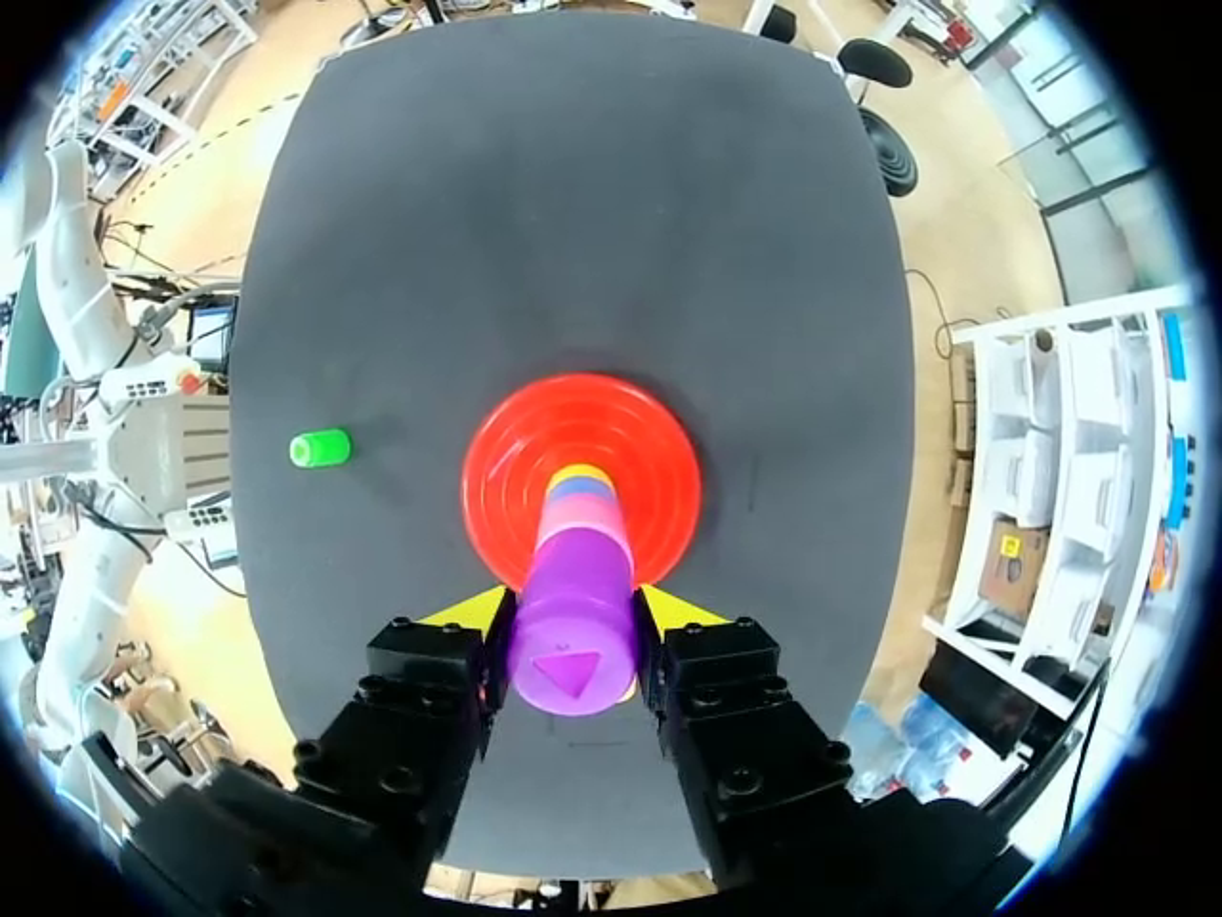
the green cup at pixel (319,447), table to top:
2.1 in.
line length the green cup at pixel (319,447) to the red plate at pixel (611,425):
8.5 in.
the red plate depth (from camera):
10.6 in.
